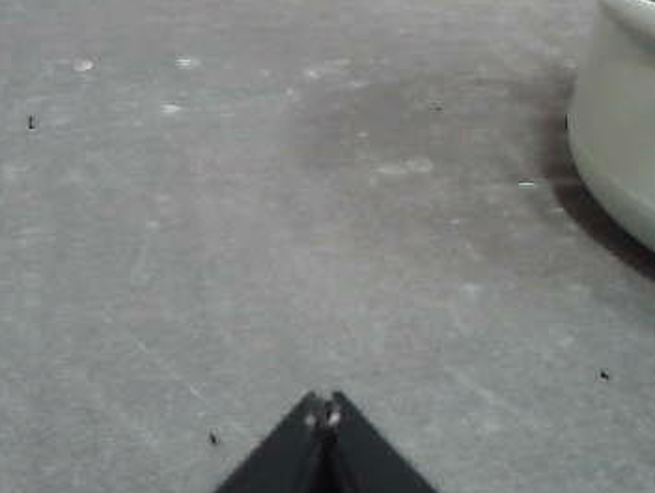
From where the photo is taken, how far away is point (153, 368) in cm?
30.6

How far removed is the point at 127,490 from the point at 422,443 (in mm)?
96

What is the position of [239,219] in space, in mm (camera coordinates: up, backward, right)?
(13, -391, -41)

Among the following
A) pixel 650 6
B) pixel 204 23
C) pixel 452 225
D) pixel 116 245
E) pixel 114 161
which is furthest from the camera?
pixel 204 23

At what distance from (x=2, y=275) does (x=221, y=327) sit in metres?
0.10

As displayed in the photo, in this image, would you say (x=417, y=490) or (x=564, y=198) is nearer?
(x=417, y=490)

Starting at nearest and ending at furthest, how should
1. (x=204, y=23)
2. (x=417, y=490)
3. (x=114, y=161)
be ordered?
(x=417, y=490)
(x=114, y=161)
(x=204, y=23)

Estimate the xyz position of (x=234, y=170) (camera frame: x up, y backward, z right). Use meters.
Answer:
(0.039, -0.430, -0.047)

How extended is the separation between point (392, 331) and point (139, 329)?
3.85 inches

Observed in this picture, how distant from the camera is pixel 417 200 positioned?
1.362 feet

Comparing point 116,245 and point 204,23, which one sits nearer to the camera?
point 116,245

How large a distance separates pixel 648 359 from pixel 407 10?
40.4 centimetres

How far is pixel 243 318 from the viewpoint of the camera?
33.2 cm

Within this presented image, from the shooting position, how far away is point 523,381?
0.31 m

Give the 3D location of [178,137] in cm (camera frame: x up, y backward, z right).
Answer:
(5.9, -45.7, -8.1)

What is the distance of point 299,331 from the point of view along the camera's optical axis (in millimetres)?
328

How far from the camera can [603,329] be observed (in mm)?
339

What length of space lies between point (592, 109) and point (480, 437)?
0.17m

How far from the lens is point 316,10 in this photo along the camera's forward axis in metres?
0.65

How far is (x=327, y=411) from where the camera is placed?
12.2cm

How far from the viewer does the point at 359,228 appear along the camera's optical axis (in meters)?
0.39

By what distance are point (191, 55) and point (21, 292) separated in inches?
10.41

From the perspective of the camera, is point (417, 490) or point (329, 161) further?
point (329, 161)
